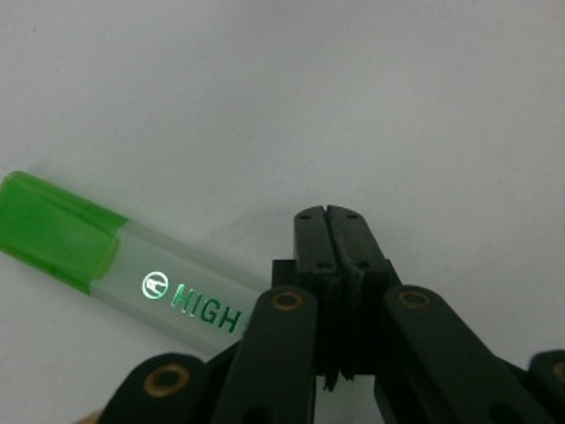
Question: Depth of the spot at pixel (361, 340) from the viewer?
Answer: approximately 0.077 metres

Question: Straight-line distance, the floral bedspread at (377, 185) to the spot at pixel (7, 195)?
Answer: not visible

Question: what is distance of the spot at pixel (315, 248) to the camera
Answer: approximately 0.085 metres

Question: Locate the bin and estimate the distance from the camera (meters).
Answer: not in the image

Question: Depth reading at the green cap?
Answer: approximately 0.116 metres

